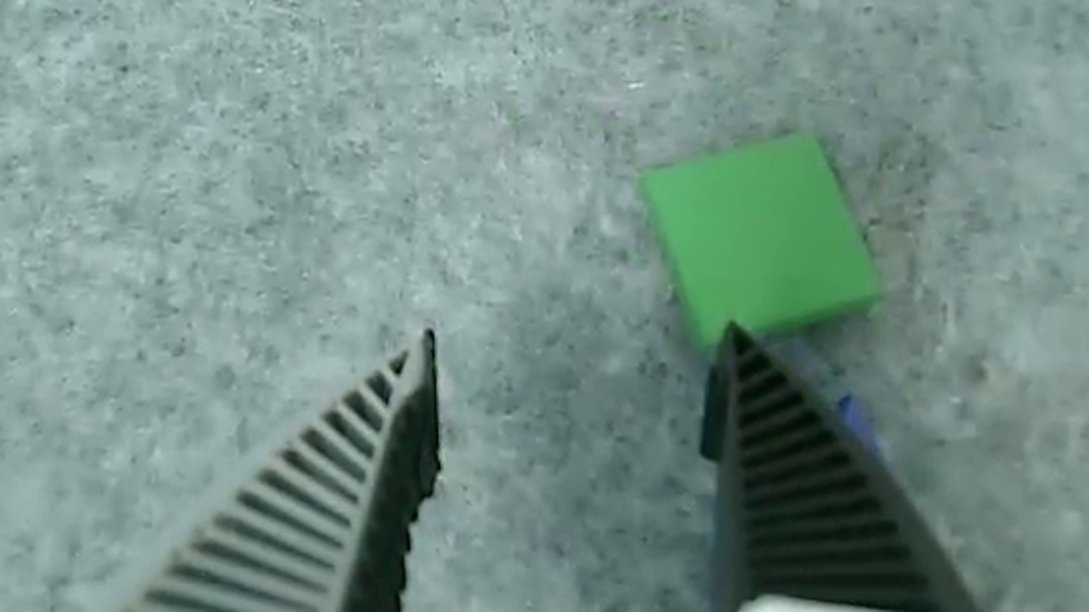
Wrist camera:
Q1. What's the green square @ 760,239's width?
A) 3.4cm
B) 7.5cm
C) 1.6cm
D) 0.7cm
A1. A

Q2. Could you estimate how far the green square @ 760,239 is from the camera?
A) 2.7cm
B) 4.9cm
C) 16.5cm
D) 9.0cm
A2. C

